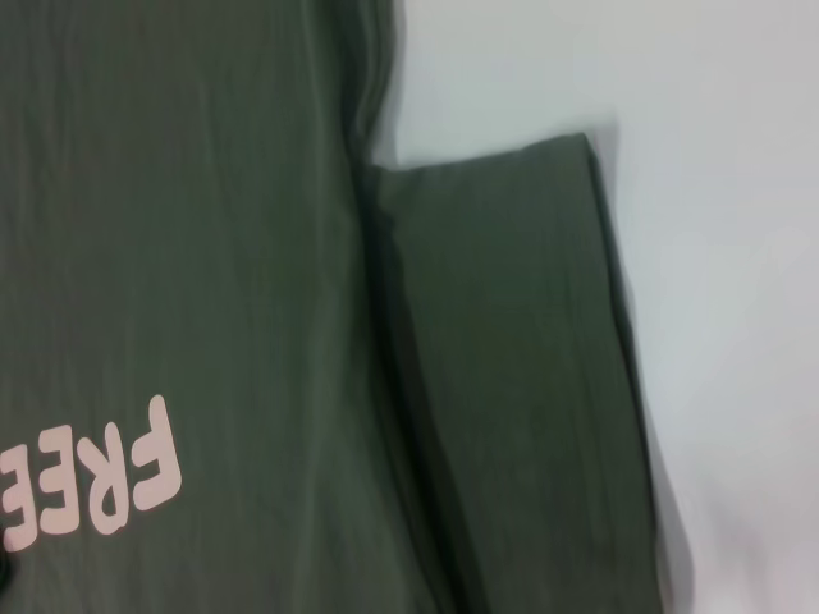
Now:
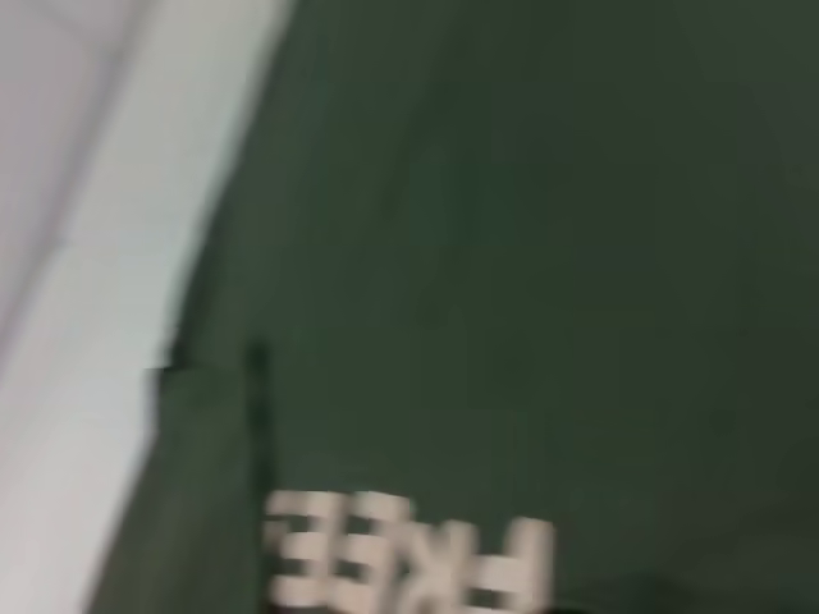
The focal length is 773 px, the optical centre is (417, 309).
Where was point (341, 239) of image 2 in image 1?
out of view
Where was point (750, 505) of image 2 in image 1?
[277, 318]
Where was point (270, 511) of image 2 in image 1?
out of view
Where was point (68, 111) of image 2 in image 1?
out of view
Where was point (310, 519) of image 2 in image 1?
[12, 475]
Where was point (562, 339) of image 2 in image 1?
[143, 242]
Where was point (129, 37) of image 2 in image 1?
out of view
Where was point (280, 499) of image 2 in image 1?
out of view
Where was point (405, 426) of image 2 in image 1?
[57, 365]
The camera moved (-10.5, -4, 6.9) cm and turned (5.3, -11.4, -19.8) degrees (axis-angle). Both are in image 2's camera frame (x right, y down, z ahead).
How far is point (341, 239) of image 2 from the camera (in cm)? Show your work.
Match in image 1: out of view, so can't triangulate
Depth ≈ 46.7 cm
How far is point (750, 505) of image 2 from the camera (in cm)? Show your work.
Match in image 1: (277, 318)
Lens distortion: small
Without the rotation = (277, 318) rotated by (-5.3, 11.4, 19.8) degrees = (422, 367)
Parallax in x = 422 − 750 = -328 px
Pixels from centre = 422 − 417 = 5 px
Depth = (focal length × move right − pixels from centre × move ahead) ÷ parallax = (773 × (-10.5) − 5 × 6.9) ÷ (-328) = (-8116.5 − 34.5) ÷ (-328) = -8151 ÷ (-328) = 24.9 cm
